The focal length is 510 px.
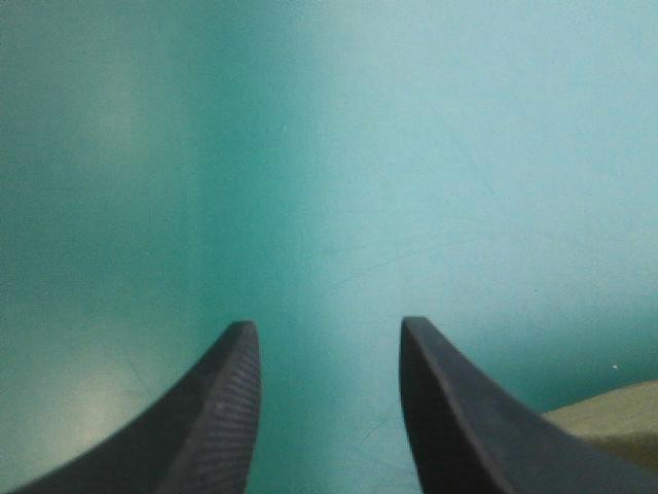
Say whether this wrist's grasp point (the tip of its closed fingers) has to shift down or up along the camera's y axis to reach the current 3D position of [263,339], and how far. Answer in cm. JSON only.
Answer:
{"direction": "down", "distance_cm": 5.3}

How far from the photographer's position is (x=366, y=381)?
0.36 m

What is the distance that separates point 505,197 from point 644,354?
0.485ft

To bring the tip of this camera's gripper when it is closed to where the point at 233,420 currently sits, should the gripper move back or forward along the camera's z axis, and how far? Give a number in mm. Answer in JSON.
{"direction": "back", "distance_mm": 28}

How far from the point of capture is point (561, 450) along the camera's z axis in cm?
6.6

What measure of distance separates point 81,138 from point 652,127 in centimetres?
45.3

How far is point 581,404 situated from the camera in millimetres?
346

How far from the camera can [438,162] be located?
1.319ft

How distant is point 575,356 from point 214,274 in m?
0.27

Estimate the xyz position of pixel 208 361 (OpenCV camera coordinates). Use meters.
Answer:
(-0.022, 0.026, 0.097)

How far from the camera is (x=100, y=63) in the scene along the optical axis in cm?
41.8

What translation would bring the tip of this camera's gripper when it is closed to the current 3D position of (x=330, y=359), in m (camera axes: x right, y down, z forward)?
(0.002, 0.067, 0.244)

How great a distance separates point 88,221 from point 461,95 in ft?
1.01

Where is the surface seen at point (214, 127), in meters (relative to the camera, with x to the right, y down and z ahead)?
(-0.088, -0.076, 0.406)

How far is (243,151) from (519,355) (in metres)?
0.26

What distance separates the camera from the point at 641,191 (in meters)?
0.40

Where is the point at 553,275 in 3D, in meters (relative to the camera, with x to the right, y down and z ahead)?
(0.170, 0.040, 0.382)

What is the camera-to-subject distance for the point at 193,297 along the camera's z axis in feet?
1.22

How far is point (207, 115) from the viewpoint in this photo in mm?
408

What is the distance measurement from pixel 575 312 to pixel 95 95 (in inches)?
15.96

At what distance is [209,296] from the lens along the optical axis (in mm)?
373

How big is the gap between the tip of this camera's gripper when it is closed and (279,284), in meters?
0.26
